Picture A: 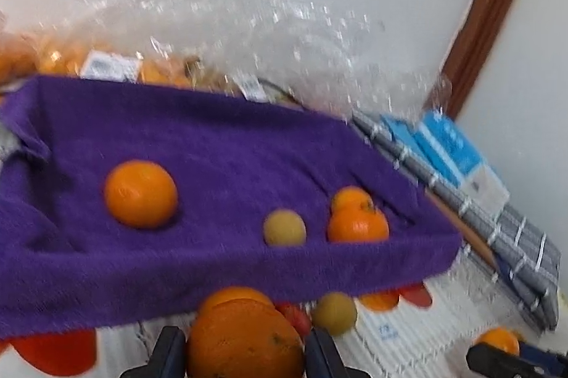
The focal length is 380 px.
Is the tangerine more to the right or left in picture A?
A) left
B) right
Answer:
A) left
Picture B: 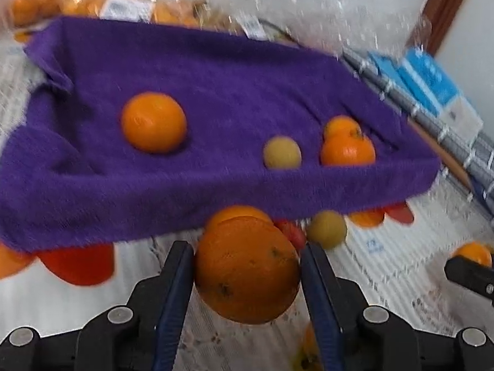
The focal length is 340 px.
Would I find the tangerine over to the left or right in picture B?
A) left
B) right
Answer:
A) left
